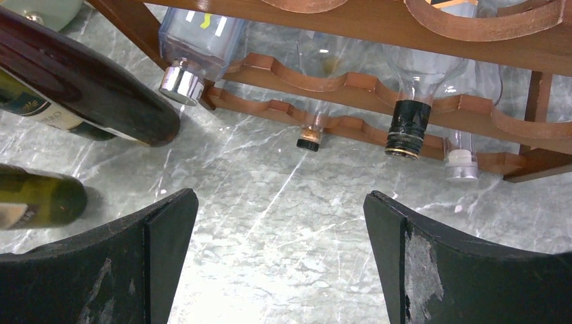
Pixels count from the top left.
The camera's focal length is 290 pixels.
Question: Tell me how far into the scene the likeliest wine bottle at <62, 69> sits, measured from the camera. (in cm) Number only.
Answer: 25.7

Question: Could you tell me the width of the silver cap at <181, 87>? (in cm) Number only.
Answer: 3.3

Question: i need the depth for the black cap at <304, 144>
(in cm) Number only.
Answer: 36.6

